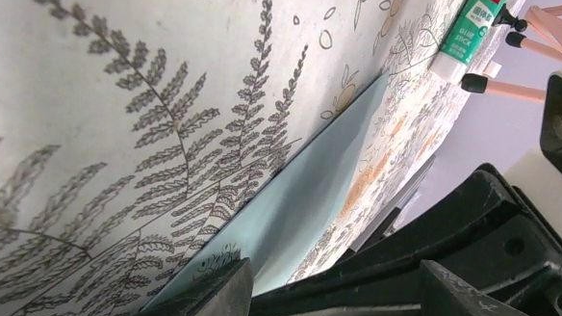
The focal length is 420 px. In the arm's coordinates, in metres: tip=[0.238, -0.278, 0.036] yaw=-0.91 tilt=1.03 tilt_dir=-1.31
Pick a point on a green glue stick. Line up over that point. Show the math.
Green glue stick: at (486, 7)
Where the gripper would land: (268, 228)
Offset right in the image: about 0.181 m
Offset up in the image: about -0.032 m, after correcting for the viewing angle (in raw pixels, the point is above the landing spot)
Image right, in the arm's axes = (cos(yaw), sin(yaw)) = (cos(-0.91), sin(-0.91)) = (0.614, -0.790)
Image up, in the arm's axes = (-sin(yaw), cos(yaw)) = (0.790, 0.614)
Move = offset right * image right + offset up * image up = 0.181 * (0.614, -0.790) + (-0.032) * (0.790, 0.614) = (0.086, -0.163) m
Goal = tip + move = (0.238, -0.278) + (0.086, -0.163) = (0.324, -0.441) m
Distance to move = sqrt(0.086^2 + (-0.163)^2) = 0.184 m
Lined up to begin with (within 0.02 m)? 0.184 >= 0.02, so no
